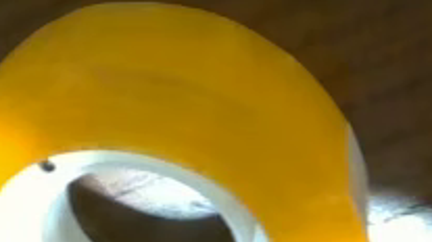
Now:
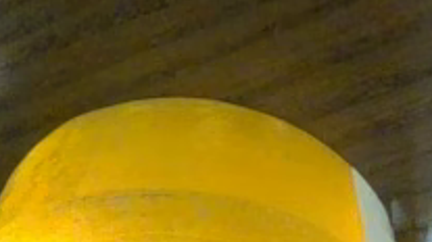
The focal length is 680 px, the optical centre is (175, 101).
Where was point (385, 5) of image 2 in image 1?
out of view
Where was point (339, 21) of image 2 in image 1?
out of view
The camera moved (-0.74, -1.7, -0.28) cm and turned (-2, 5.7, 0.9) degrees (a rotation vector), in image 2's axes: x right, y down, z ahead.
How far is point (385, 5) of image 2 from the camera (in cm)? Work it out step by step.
In image 1: out of view, so can't triangulate
Estimated depth ≈ 7.4 cm
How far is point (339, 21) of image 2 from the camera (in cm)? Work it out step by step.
In image 1: out of view, so can't triangulate
Estimated depth ≈ 7.5 cm
